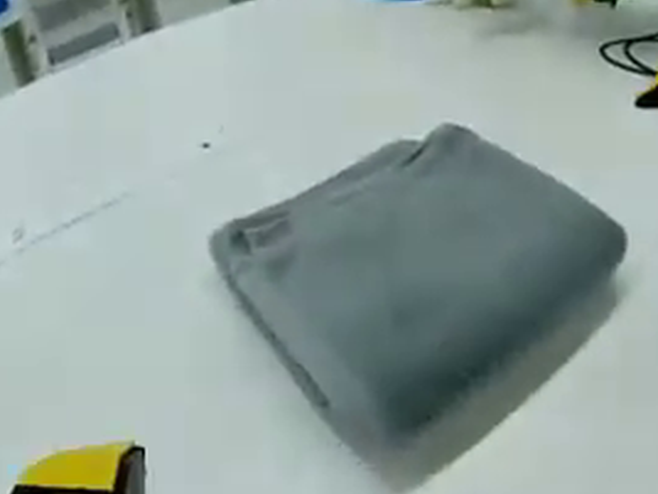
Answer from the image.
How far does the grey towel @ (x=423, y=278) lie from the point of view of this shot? approx. 25.4 centimetres
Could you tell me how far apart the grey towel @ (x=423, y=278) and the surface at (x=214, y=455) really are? approx. 13.6 centimetres
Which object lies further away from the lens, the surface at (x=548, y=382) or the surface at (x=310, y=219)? the surface at (x=310, y=219)
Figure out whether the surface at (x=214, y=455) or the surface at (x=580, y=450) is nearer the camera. the surface at (x=580, y=450)
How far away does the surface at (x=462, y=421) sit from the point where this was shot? approx. 22.8 centimetres
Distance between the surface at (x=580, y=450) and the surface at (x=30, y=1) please approx. 281.1 centimetres
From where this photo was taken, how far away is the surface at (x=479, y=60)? approx. 57.0 centimetres
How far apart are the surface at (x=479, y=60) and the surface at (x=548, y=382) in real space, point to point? approx. 44.9 centimetres
